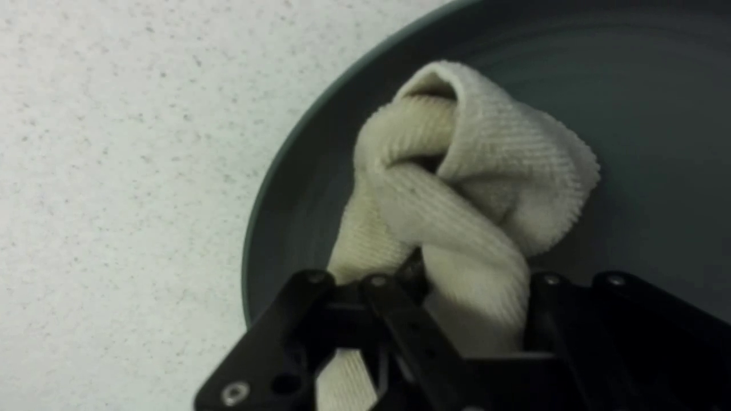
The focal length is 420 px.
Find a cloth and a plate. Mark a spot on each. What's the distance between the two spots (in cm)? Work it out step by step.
Cloth: at (491, 166), depth ≈ 12.3 cm
Plate: at (662, 131), depth ≈ 14.9 cm
Difference across the image ≈ 7.0 cm
Depth difference = 14.9 - 12.3 = 2.6 cm
Total distance = √(difference across the image² + depth difference²) = √(7.0² + 2.6²) = 7.5 cm
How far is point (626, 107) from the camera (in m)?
0.148
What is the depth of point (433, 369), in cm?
8.2
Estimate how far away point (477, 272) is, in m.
0.125
